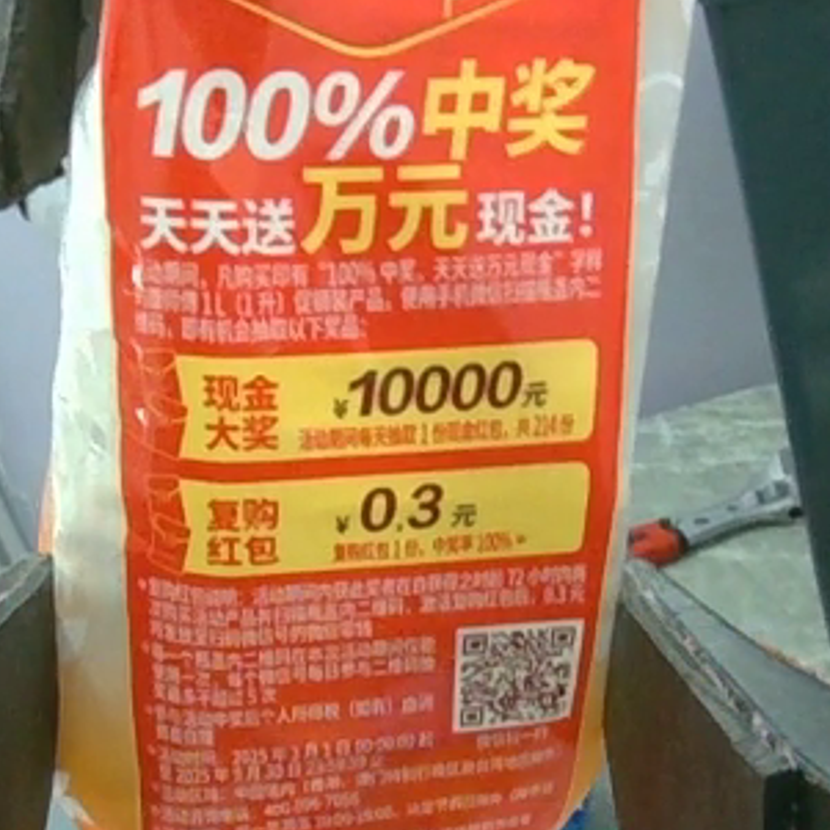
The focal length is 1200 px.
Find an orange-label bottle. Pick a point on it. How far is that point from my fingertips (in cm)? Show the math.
Where the fingertips would meet: pixel (345, 586), depth ≈ 14.9 cm
Orange-label bottle: pixel (365, 213), depth ≈ 10.9 cm
Forward = object depth − fingertip depth = 10.9 − 14.9 = -4.0 cm
Right of the fingertips ≈ 0.3 cm
Down from the fingertips ≈ -3.9 cm
Distance = √(forward² + right² + down²) = √((-4.0)² + 0.3² + (-3.9)²) = 5.6 cm
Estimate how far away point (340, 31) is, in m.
0.10
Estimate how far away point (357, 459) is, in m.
0.12
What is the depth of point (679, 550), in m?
0.70
